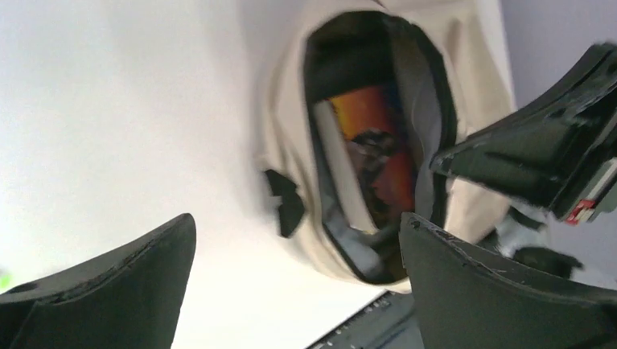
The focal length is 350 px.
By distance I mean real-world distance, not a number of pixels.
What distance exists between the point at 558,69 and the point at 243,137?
620 millimetres

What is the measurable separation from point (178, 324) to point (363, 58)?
322 millimetres

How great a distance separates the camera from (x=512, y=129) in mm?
229

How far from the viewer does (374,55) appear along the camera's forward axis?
0.378 metres

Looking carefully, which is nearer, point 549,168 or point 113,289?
point 113,289

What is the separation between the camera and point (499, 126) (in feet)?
0.780

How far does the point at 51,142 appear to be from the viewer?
26.0 centimetres

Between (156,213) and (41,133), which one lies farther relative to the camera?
(156,213)

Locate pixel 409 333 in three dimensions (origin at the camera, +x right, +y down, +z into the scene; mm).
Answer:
(144, 226, 488)

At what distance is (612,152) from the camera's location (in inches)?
8.03

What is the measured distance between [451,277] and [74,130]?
29.1 cm

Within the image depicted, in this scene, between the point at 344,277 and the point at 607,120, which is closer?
the point at 607,120

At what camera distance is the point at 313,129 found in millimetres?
341

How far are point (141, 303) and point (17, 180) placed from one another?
229 mm

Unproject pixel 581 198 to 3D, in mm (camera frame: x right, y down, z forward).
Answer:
(170, 15, 217)

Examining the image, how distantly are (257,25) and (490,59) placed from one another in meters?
0.354

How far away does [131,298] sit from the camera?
0.297 feet

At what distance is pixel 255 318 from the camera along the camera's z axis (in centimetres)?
35.7

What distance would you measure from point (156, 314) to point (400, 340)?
453 millimetres

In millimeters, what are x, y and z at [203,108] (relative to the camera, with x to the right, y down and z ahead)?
(-100, -63, 329)

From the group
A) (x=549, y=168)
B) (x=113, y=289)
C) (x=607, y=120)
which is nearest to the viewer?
(x=113, y=289)

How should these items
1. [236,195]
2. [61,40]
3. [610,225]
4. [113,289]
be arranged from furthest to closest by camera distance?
[610,225] > [236,195] > [61,40] > [113,289]

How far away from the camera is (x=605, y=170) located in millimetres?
206
